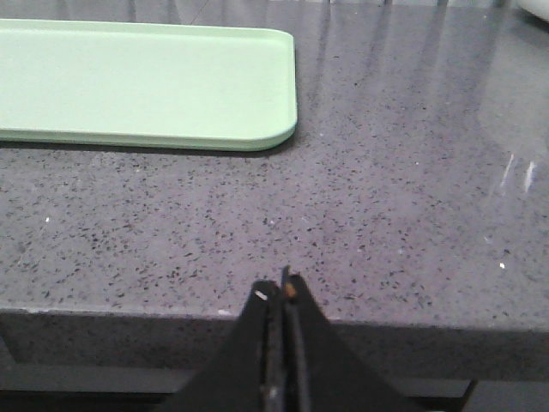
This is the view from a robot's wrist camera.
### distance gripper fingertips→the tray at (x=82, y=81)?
31.7 cm

